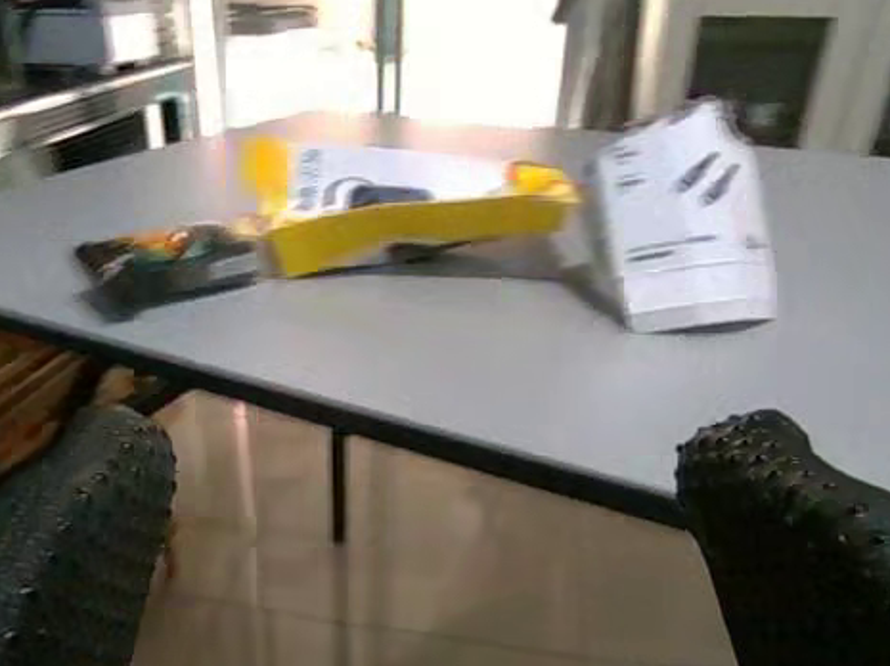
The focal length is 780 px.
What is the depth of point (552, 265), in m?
0.472
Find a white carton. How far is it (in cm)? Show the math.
Position in the image: (674, 213)
Edges: (667, 118), (690, 325)
Span in the image = √((690 - 667)² + (325 - 118)²) = 208 px
Physical span ≈ 10.8 cm
Distance = focal length · physical span / span in the image = 780 · 10.8 / 208 = 40.5 cm
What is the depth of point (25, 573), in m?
0.065
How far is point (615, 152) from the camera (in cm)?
39.9
